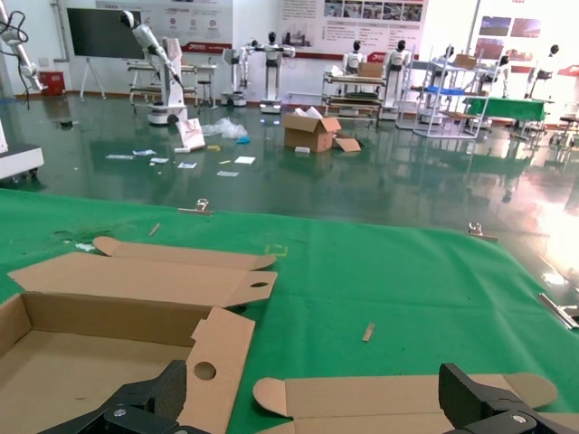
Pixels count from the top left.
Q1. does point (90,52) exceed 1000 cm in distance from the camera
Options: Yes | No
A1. No

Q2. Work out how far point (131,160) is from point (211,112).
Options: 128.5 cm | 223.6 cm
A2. 223.6 cm

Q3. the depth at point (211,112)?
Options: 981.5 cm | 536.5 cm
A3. 536.5 cm

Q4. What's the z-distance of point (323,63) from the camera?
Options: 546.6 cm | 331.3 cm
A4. 546.6 cm

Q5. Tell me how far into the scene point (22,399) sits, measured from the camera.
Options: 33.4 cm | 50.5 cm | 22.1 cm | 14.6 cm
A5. 33.4 cm

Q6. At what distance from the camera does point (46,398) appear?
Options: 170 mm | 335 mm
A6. 335 mm

